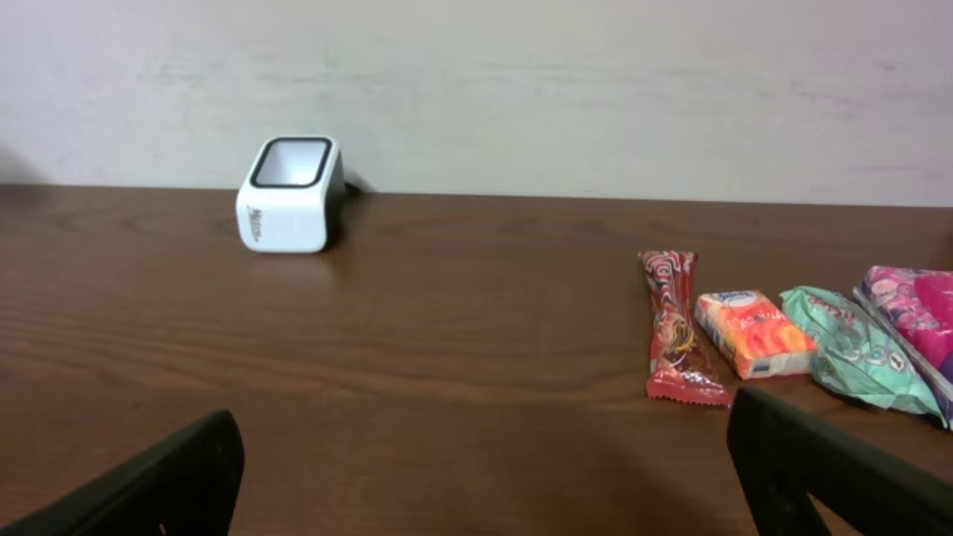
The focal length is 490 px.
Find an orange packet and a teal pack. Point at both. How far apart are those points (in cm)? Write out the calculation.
Orange packet: at (766, 347), depth ≈ 32.9 cm
Teal pack: at (861, 367), depth ≈ 30.2 cm
Offset across the image ≈ 4.5 cm
Depth offset = 32.9 - 30.2 = 2.7 cm
Distance = √(offset across the image² + depth offset²) = √(4.5² + 2.7²) = 5.2 cm
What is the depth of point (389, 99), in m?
0.562
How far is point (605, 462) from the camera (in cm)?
28.1
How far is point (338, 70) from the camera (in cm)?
55.0
